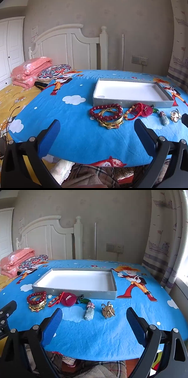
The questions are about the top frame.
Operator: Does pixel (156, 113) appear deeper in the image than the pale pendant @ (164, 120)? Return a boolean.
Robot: true
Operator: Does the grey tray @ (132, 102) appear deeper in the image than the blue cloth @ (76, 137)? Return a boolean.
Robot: true
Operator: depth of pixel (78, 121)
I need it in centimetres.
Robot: ~22.4 centimetres
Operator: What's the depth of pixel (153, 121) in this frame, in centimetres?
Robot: ~20.1 centimetres
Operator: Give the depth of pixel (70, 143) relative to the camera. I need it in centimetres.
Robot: ~16.8 centimetres
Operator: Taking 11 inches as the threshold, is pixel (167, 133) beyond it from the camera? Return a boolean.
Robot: false
